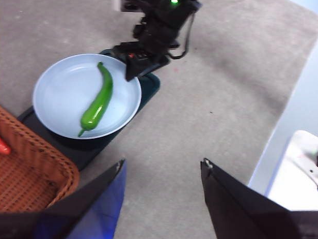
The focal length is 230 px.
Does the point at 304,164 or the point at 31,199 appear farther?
the point at 304,164

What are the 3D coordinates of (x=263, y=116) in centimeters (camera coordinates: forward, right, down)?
(49.1, 22.0, -0.6)

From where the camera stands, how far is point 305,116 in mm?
501

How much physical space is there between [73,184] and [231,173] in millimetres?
269

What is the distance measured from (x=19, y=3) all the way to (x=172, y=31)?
46.4 cm

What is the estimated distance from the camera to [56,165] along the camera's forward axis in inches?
14.07

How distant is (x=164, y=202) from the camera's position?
1.284 feet

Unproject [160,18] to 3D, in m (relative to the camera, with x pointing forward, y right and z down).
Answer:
(0.368, 0.002, -0.158)

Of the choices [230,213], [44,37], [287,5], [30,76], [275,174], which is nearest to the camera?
[230,213]

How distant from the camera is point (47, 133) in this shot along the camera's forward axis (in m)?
0.434

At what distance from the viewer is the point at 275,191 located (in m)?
0.414

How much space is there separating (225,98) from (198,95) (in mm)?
60

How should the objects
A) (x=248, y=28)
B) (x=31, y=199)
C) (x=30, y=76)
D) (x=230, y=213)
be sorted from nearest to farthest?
1. (x=230, y=213)
2. (x=31, y=199)
3. (x=30, y=76)
4. (x=248, y=28)

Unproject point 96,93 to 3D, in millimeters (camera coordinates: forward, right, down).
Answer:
(484, -127, -53)

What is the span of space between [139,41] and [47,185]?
0.932 feet

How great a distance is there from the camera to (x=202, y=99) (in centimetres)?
50.0

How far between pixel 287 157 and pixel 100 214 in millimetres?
450

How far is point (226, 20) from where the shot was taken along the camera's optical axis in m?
0.633

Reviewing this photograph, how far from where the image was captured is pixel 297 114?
50.2 cm

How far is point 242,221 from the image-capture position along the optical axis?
8.1 cm

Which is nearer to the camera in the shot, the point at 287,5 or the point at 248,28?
the point at 248,28

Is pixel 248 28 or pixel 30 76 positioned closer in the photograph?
pixel 30 76

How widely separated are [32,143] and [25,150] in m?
0.029
